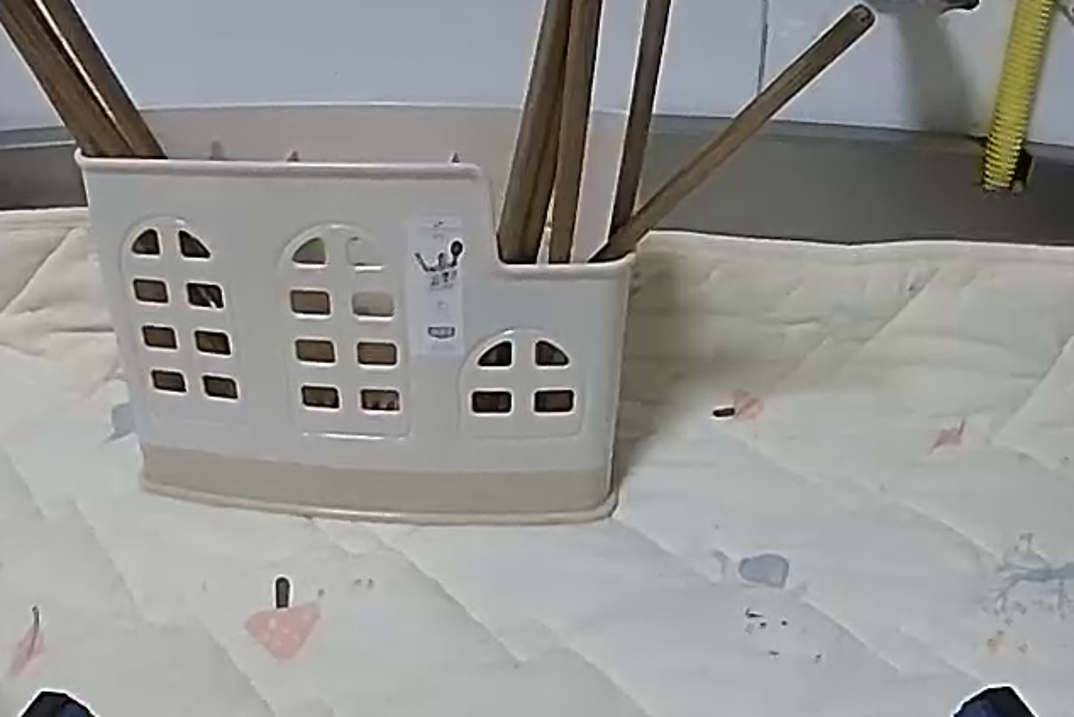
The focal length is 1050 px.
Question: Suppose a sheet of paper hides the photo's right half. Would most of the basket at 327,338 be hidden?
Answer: no

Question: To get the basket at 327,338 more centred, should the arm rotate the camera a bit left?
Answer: yes

